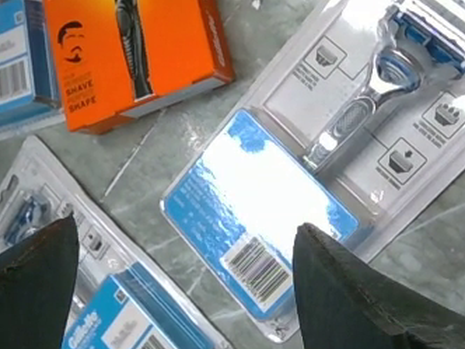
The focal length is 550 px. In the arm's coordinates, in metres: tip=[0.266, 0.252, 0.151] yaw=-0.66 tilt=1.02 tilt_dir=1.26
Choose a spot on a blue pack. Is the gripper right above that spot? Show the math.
Blue pack: pixel (2, 76)
Spot straight below the gripper: (333, 217)
Offset right in the image ≈ -0.207 m
Offset up in the image ≈ 0.087 m
Image right, in the arm's axes = (cos(yaw), sin(yaw)) = (cos(-0.66), sin(-0.66)) = (0.790, -0.613)
Image up, in the arm's axes = (-sin(yaw), cos(yaw)) = (0.613, 0.790)
Move = offset right × image right + offset up × image up = -0.207 × (0.790, -0.613) + 0.087 × (0.613, 0.790) = (-0.110, 0.196) m
New position = tip + move = (0.266, 0.252) + (-0.110, 0.196) = (0.156, 0.448) m
Distance to move = √((-0.110)² + 0.196²) = 0.225 m
Lined up (within 0.02 m)? 0.225 ≥ 0.02, so no
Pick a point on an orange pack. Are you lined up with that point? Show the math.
Orange pack: pixel (136, 31)
Spot straight below the gripper: (333, 217)
Offset right in the image ≈ -0.099 m
Offset up in the image ≈ 0.100 m
Image right, in the arm's axes = (cos(yaw), sin(yaw)) = (cos(-0.66), sin(-0.66)) = (0.790, -0.613)
Image up, in the arm's axes = (-sin(yaw), cos(yaw)) = (0.613, 0.790)
Move = offset right × image right + offset up × image up = -0.099 × (0.790, -0.613) + 0.100 × (0.613, 0.790) = (-0.017, 0.140) m
New position = tip + move = (0.266, 0.252) + (-0.017, 0.140) = (0.249, 0.392) m
Distance to move = √((-0.017)² + 0.140²) = 0.141 m
Lined up (within 0.02 m)? 0.141 ≥ 0.02, so no
